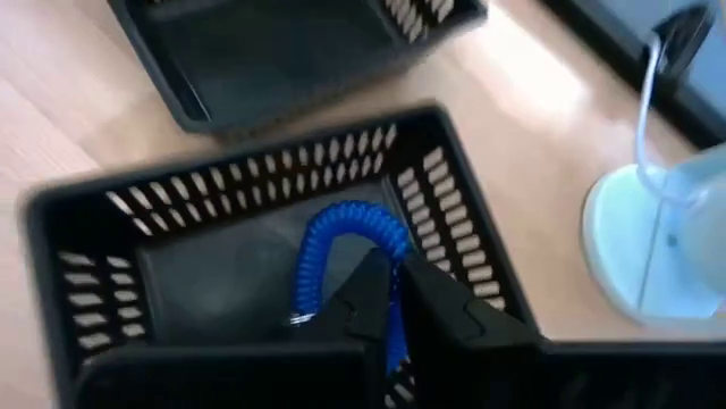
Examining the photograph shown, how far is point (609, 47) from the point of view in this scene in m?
0.27

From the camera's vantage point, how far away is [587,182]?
0.791 feet

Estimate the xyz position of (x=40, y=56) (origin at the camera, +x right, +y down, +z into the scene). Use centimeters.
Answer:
(-15.4, -7.0, 17.6)

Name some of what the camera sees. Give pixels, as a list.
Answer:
- blue coiled band (354, 216)

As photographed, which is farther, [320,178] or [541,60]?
[541,60]

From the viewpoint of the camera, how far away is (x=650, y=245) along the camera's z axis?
224 mm

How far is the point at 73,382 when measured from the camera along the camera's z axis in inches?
4.13

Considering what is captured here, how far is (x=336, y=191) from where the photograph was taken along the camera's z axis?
194 mm

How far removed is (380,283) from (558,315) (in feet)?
0.58

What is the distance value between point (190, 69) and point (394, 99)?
113 mm

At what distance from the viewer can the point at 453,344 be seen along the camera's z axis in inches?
2.49

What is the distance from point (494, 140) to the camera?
0.23 m

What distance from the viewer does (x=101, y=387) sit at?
3.5 centimetres

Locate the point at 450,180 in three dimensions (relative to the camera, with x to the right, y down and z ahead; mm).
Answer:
(40, -10, 166)

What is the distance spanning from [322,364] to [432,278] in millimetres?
53

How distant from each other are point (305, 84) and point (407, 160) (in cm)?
7.5

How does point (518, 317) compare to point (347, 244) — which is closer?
point (518, 317)

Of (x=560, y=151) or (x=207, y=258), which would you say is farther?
(x=560, y=151)
